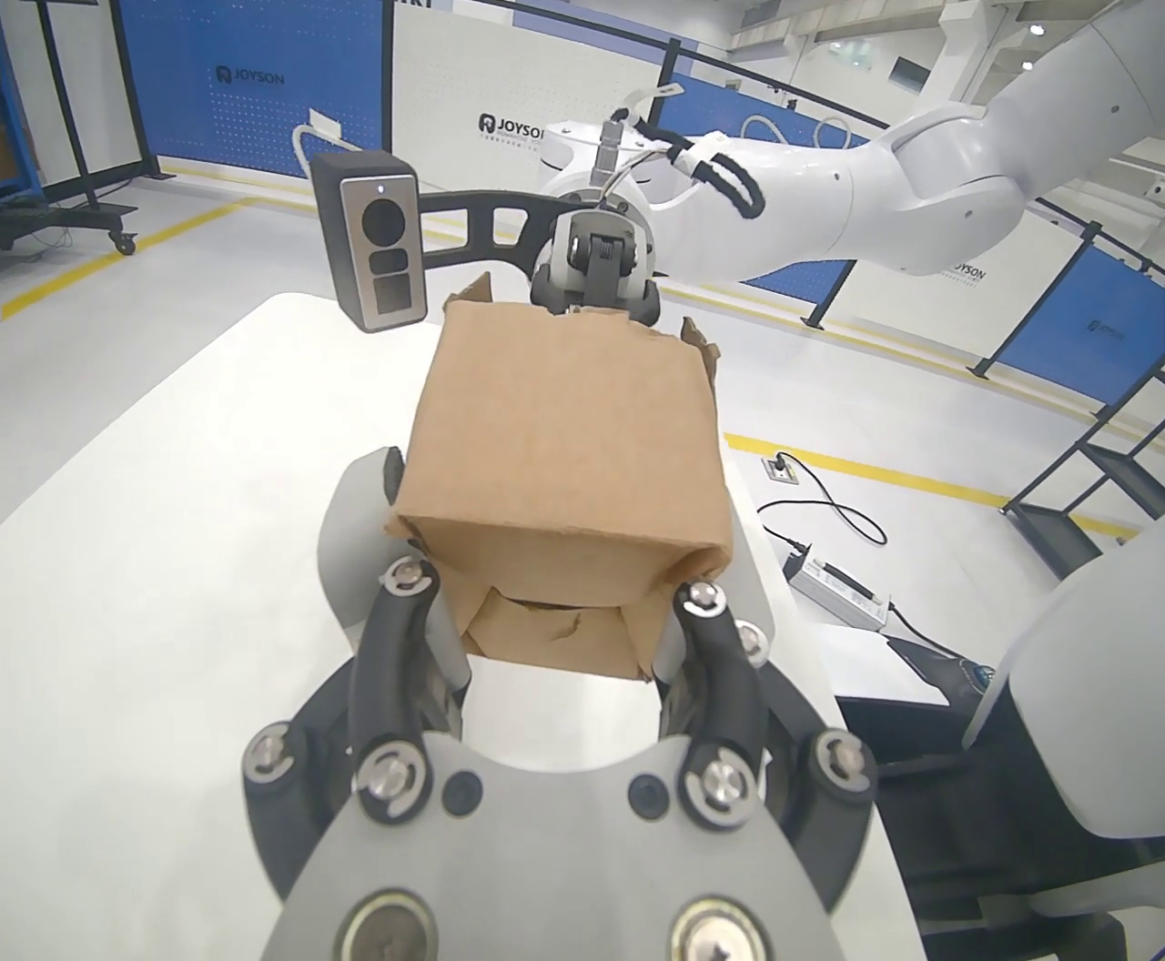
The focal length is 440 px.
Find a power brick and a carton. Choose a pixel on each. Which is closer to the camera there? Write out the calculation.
Power brick: pixel (838, 589), depth: about 116.8 cm
Carton: pixel (563, 436), depth: about 10.2 cm
Compare the depths: 10.2 < 116.8
Closer to the camera: carton
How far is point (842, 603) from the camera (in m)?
1.158
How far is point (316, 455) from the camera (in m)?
0.365
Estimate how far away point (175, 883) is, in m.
0.164
